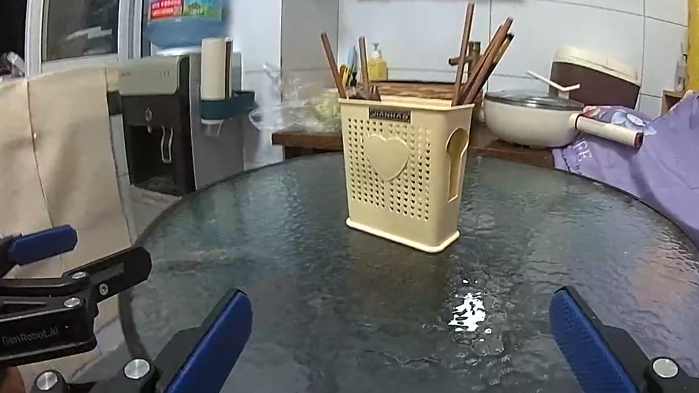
Which direction, right or left, would a robot push the white pan at pixel (531,120) to get it to the basket at pixel (404,148)? -> left
Versus the basket at pixel (404,148), is the white pan at pixel (531,120) closer or farther in camera depth? -> farther
is a 30 centimetres opening between the fingers too small for the basket at pixel (404,148)? Answer yes or no. -> no
